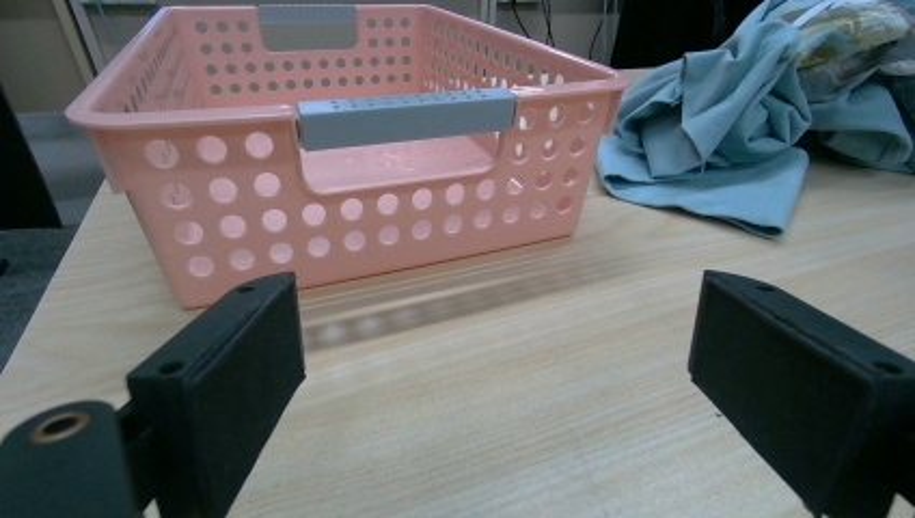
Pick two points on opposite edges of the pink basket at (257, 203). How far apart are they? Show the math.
Actual span ≈ 19.7 cm
Edge pixels: (106, 171), (622, 78)
Span in pixels = √((622 - 106)² + (171 - 78)²) = 524 px
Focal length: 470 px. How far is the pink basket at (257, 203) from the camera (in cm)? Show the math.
Distance from the camera = focal length × actual span / span in pixels = 470 × 19.7 / 524 = 17.7 cm
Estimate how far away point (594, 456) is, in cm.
14.5
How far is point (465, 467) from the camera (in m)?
0.142
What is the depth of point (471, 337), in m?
0.186
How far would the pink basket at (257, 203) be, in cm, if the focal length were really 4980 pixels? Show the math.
Distance from the camera = focal length × actual span / span in pixels = 4980 × 19.7 / 524 = 187.2 cm
